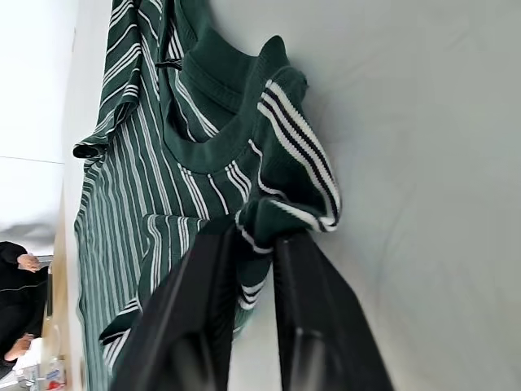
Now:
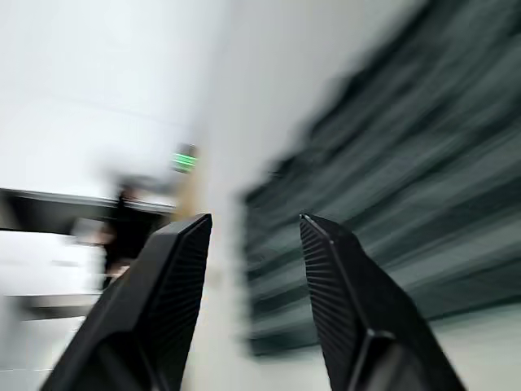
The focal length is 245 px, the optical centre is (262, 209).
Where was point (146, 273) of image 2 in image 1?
on the gripper
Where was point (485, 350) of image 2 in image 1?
out of view
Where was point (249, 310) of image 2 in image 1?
out of view
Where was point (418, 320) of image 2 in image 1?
on the gripper
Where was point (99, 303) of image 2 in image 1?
on the gripper
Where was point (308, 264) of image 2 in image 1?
on the gripper
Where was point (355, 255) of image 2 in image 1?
on the gripper
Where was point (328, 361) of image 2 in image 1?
on the gripper
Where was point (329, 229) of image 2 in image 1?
on the gripper
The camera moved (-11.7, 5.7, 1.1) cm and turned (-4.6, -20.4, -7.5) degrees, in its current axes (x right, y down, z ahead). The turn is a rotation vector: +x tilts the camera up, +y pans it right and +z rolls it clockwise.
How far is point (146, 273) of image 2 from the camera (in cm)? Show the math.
Same point in image 1: it moves with the camera, so can't triangulate
Depth ≈ 6.0 cm
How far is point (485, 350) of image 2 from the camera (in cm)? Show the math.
Same point in image 1: out of view, so can't triangulate
Depth ≈ 12.3 cm
